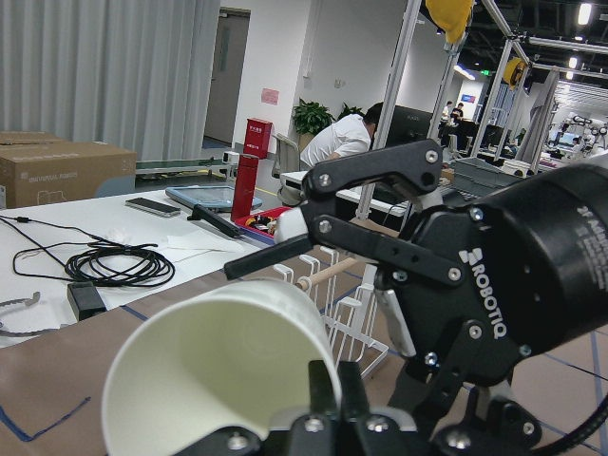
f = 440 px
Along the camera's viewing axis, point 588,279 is 172 mm out.
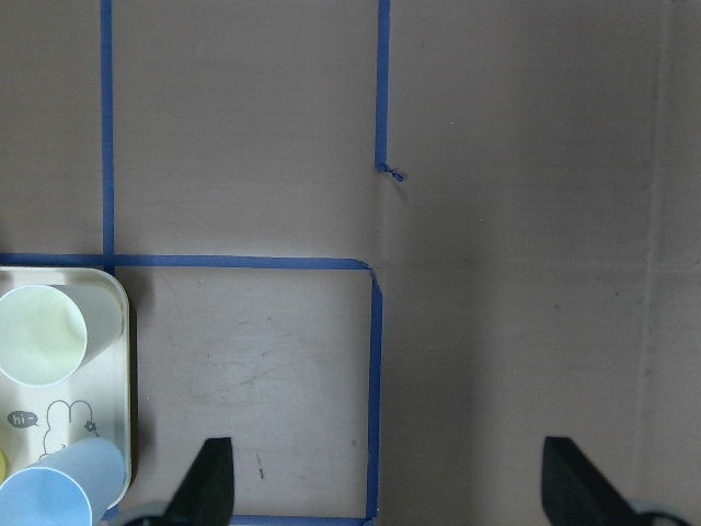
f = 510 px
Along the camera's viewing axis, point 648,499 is 465 mm out.
